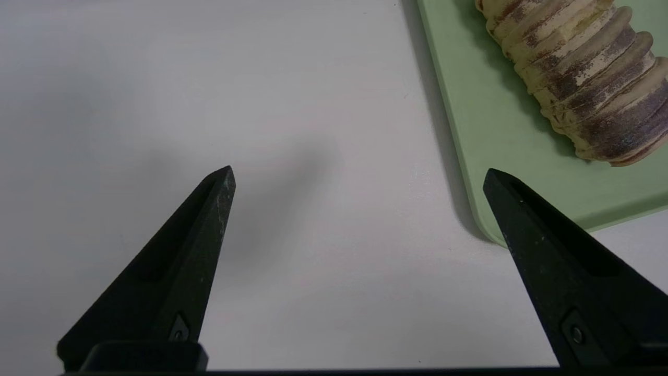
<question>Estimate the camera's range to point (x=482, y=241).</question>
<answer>226 millimetres</answer>
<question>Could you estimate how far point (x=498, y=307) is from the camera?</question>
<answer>226 millimetres</answer>
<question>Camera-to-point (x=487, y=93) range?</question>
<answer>226 millimetres</answer>
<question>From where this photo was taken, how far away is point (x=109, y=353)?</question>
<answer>58 millimetres</answer>
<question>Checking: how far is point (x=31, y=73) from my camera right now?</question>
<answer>198 millimetres</answer>
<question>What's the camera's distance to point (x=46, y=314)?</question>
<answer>197 millimetres</answer>
